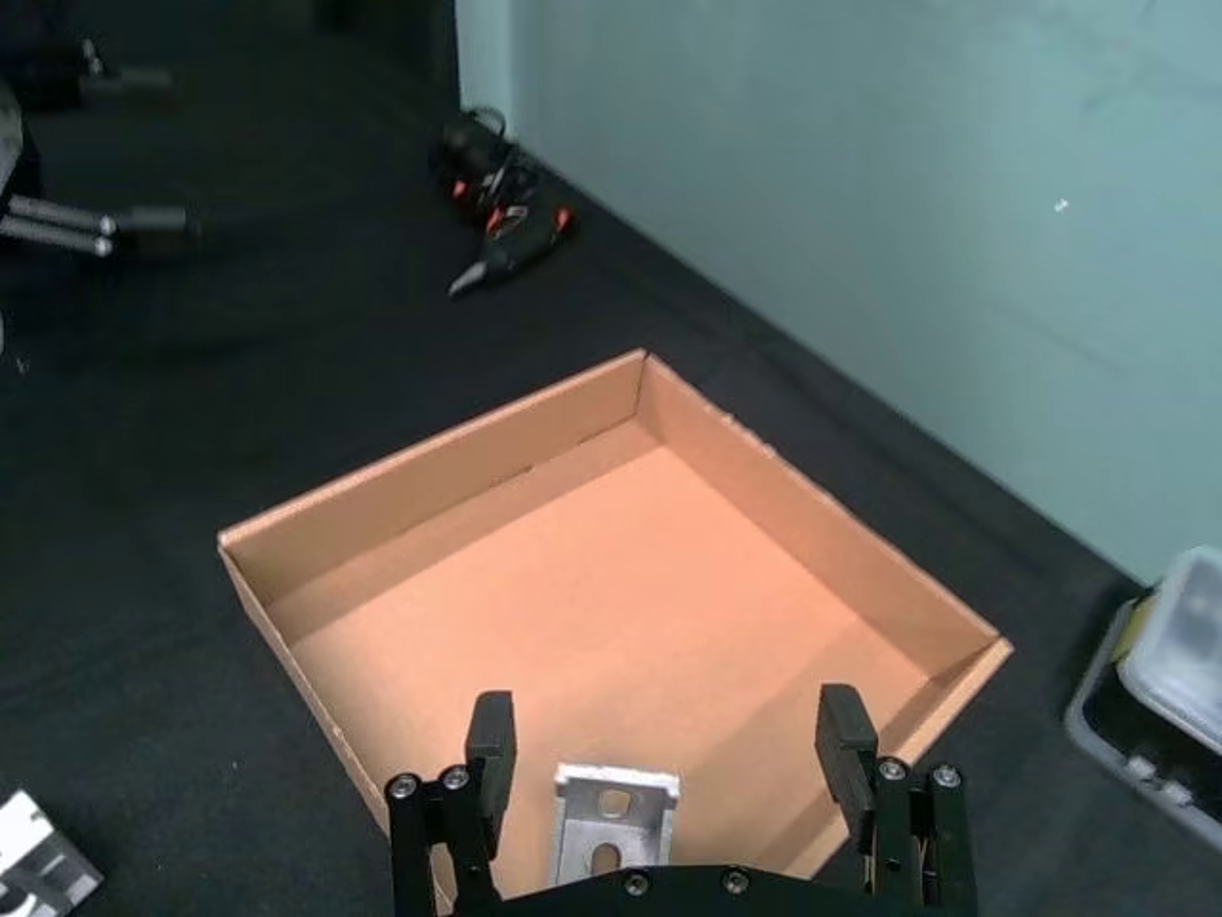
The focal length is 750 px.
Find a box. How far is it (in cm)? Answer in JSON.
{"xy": [600, 553], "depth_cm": 32.2}
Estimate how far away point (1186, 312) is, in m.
0.52
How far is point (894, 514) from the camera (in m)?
0.36
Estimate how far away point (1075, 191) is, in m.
0.55
